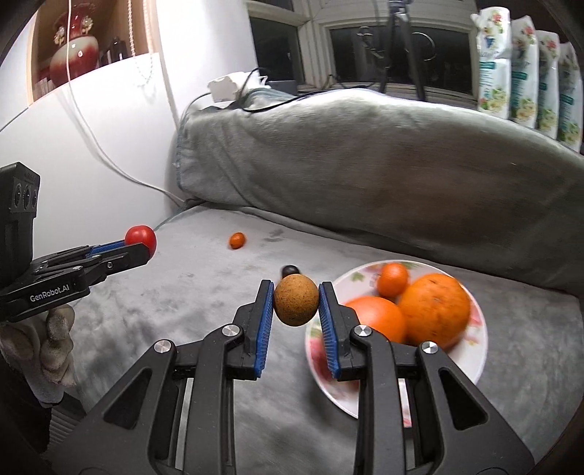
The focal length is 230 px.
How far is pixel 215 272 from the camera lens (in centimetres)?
31.4

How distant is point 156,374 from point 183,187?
1.453ft

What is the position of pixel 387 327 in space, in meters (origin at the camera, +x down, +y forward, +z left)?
(0.072, 0.145, -0.070)

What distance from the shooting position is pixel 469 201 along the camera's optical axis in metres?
0.19

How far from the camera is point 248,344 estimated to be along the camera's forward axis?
73 mm

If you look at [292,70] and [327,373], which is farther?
[292,70]

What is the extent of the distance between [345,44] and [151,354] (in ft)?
3.82

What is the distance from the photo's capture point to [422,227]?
24.8 cm

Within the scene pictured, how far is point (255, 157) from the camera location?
0.33m

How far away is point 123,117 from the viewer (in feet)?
1.02

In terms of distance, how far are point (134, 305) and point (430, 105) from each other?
47.4cm

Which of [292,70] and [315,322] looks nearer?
[315,322]

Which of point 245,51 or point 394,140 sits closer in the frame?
point 394,140

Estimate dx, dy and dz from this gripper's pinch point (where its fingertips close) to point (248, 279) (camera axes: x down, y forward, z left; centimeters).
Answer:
(2.9, 16.6, 6.2)

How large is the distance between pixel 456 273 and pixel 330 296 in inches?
9.45

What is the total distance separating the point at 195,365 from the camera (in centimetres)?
6.3

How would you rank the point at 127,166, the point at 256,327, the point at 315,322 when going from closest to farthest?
the point at 256,327, the point at 315,322, the point at 127,166

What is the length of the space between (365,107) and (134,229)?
0.27 metres

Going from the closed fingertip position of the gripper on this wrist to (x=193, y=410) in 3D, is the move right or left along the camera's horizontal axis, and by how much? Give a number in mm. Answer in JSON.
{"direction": "left", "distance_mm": 27}

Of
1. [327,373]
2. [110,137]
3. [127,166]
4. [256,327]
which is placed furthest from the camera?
[127,166]

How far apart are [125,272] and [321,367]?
38.4cm

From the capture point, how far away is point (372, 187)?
252 mm

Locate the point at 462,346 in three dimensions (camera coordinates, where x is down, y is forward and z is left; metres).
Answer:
(0.111, 0.148, -0.162)

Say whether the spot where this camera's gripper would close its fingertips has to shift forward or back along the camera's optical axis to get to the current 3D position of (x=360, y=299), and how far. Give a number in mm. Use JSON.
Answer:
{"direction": "forward", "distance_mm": 43}

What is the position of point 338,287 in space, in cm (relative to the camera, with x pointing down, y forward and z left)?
(6.0, 22.9, -4.8)

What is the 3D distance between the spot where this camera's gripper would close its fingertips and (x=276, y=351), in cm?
11.8

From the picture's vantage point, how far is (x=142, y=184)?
0.40 metres
